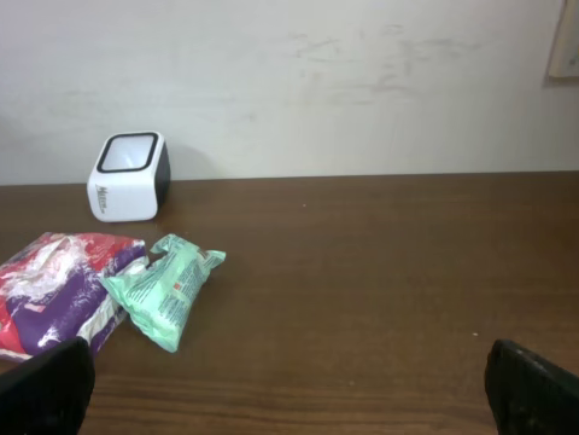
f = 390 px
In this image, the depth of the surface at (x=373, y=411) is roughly 11 in.
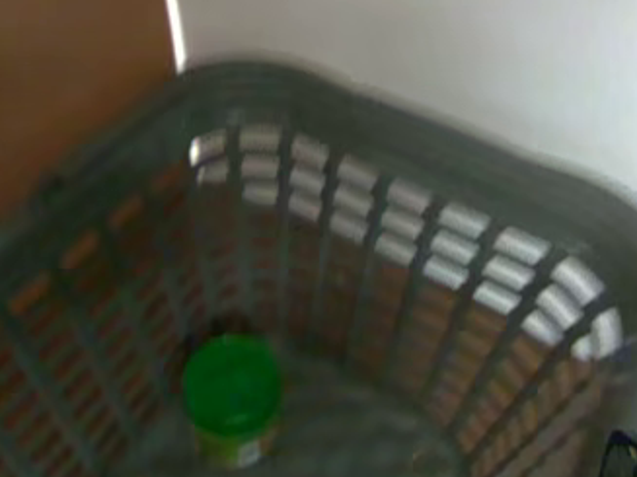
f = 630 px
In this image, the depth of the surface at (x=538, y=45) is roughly 17 in.
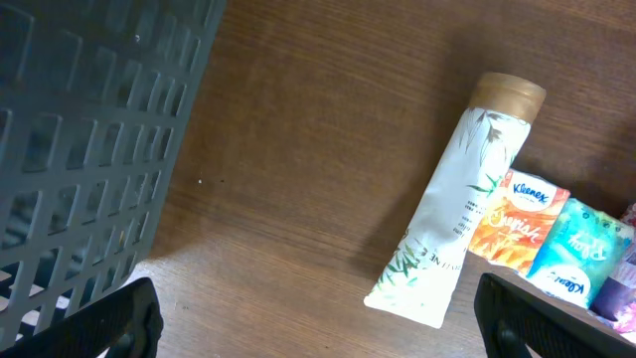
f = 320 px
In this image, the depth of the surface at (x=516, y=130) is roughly 9 in.
